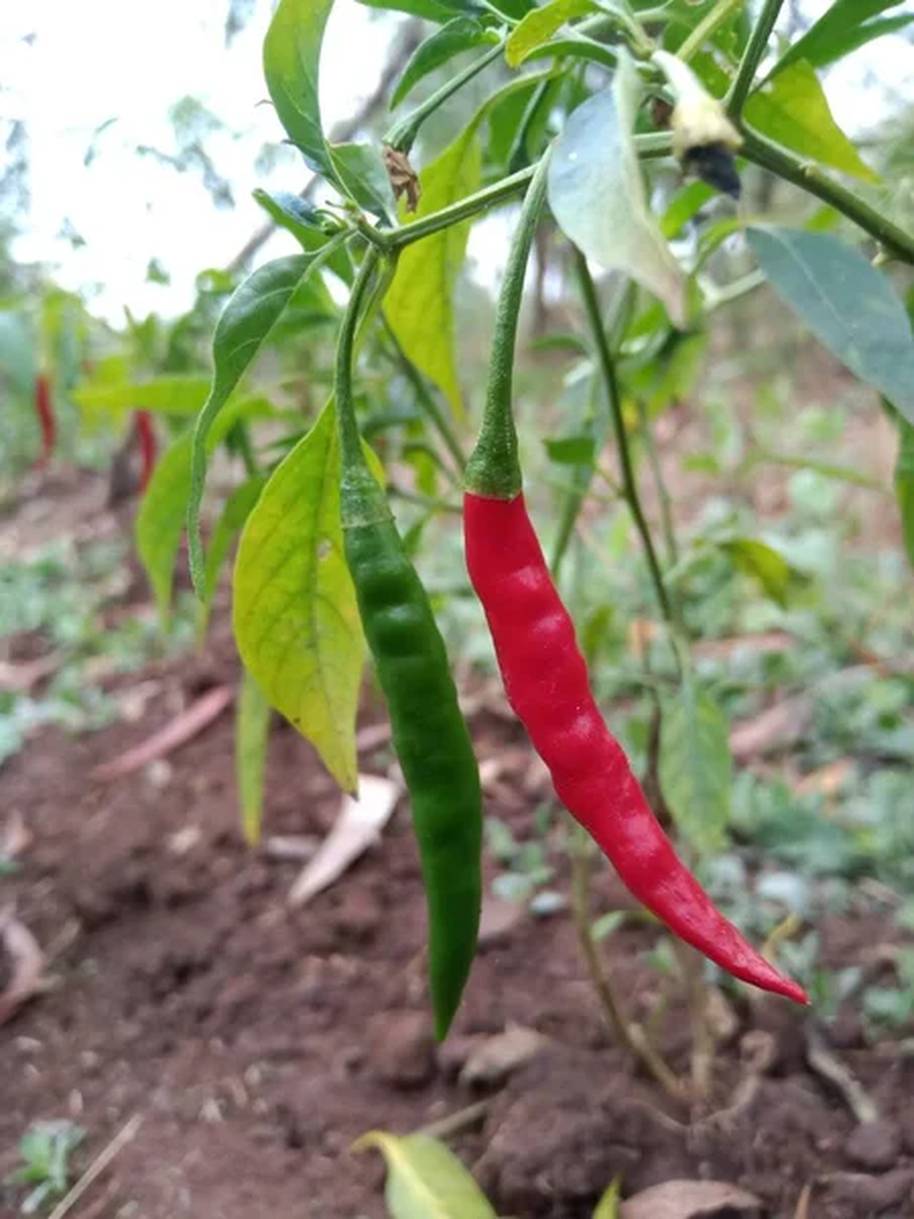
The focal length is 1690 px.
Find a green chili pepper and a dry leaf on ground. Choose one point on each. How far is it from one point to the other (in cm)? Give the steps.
Green chili pepper: pixel (415, 697), depth ~ 26.3 cm
Dry leaf on ground: pixel (167, 736), depth ~ 63.4 cm
Difference across the image ~ 10.8 cm
Depth difference = 63.4 - 26.3 = 37.1 cm
Straight-line distance = sqrt(difference across the image**2 + depth difference**2) = sqrt(10.8**2 + 37.1**2) = 38.6 cm
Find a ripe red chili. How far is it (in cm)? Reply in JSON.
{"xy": [561, 667], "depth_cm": 26.5}
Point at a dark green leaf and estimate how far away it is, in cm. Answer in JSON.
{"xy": [697, 766], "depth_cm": 35.5}
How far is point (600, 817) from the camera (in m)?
0.27
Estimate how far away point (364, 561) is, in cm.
25.6
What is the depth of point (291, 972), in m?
0.46
